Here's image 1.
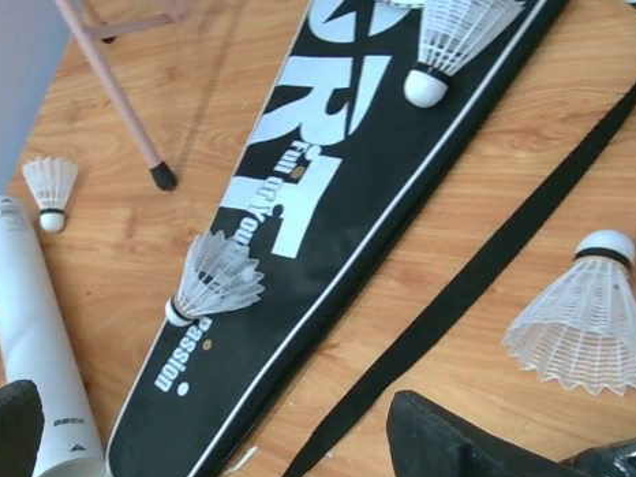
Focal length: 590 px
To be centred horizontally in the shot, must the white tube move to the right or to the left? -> right
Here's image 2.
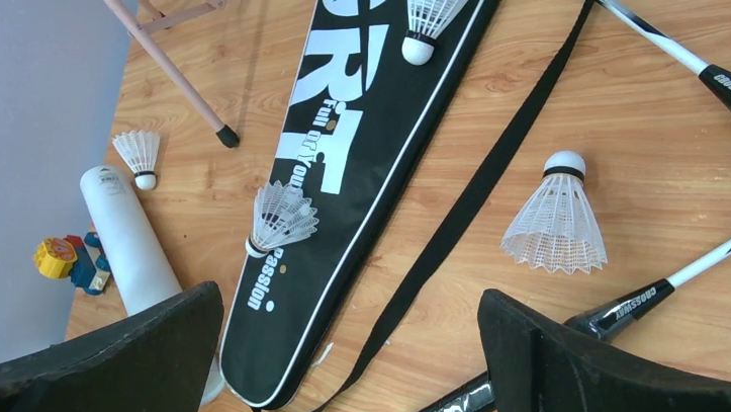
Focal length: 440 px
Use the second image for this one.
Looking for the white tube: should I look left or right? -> left
